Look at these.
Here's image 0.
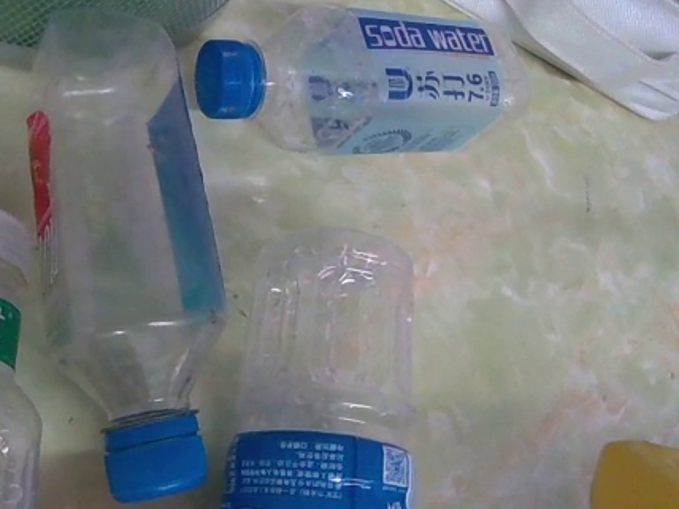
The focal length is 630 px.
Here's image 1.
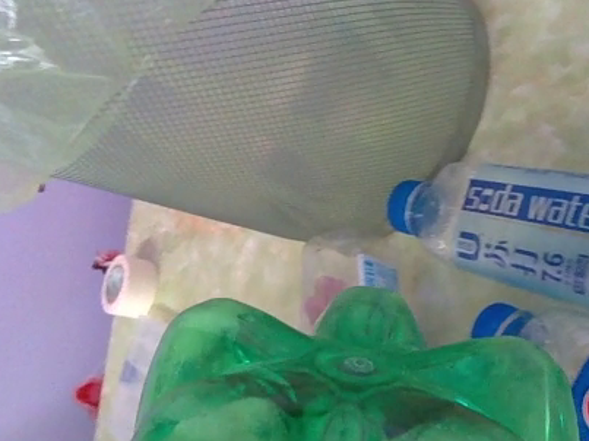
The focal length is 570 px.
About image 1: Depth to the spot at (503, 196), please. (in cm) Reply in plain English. It's 26.1 centimetres away.
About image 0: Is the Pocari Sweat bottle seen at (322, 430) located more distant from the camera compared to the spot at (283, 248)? No
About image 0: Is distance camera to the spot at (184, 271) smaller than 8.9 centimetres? No
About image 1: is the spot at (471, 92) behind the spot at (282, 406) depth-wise Yes
